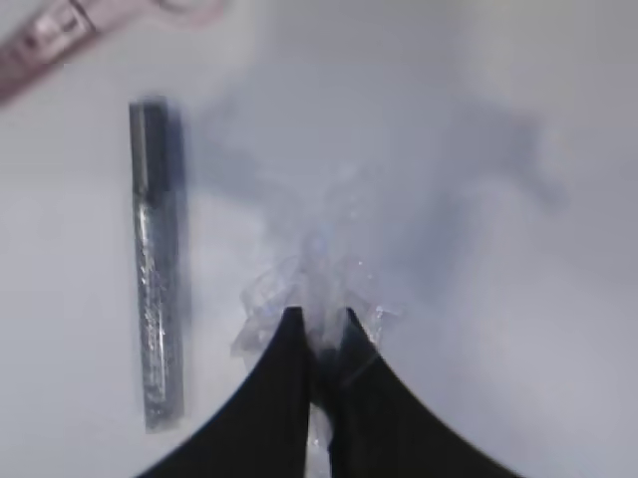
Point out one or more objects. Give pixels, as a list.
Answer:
- clear plastic sheet (317, 261)

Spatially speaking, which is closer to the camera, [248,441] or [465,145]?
[248,441]

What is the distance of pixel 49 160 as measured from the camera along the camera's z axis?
19.4 centimetres

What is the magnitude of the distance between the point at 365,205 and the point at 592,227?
0.096m

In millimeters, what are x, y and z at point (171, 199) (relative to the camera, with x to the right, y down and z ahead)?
(-59, -8, 195)

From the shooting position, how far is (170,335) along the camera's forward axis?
200 millimetres

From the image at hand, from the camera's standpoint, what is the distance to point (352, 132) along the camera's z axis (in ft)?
0.644

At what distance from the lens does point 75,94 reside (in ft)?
0.620

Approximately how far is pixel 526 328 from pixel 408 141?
97 mm

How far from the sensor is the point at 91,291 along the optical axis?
0.204m

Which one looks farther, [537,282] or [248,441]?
[537,282]

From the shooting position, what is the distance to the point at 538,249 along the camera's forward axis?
20.8cm

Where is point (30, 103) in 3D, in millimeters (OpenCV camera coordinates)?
(-111, -45, 189)

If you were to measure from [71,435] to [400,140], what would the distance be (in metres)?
0.189

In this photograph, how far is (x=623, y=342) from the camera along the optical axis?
0.711 feet

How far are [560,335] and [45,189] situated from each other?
0.223 m

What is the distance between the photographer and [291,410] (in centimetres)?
7.6

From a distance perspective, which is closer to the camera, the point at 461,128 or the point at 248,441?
the point at 248,441
